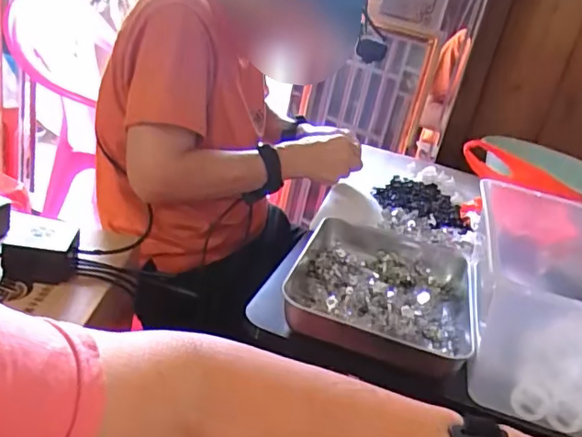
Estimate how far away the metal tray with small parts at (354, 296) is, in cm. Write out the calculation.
Edges: (284, 285), (474, 337)
True size ≈ 23.2 cm
Size in pixels = √((474 - 284)² + (337 - 285)²) = 197 px
Focal length ≈ 560 px
Depth = focal length × true size / size in pixels = 560 × 23.2 / 197 = 65.9 cm
